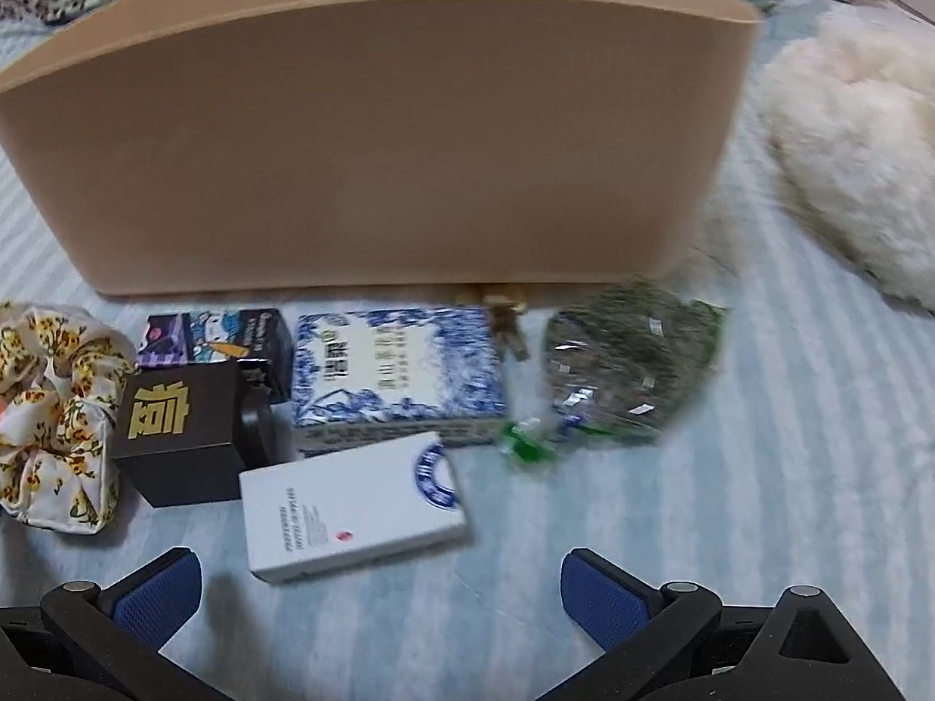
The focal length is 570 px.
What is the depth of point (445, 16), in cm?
11.6
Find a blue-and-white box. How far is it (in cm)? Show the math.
Pixel: (377, 375)
Endpoints: (293, 383), (499, 372)
Apparent size = √((499 - 293)² + (383 - 372)²) = 206 px
Physical size ≈ 6.2 cm
Distance = focal length · physical size / apparent size = 570 · 6.2 / 206 = 17.2 cm
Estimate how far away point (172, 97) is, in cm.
13.9
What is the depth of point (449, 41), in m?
0.12
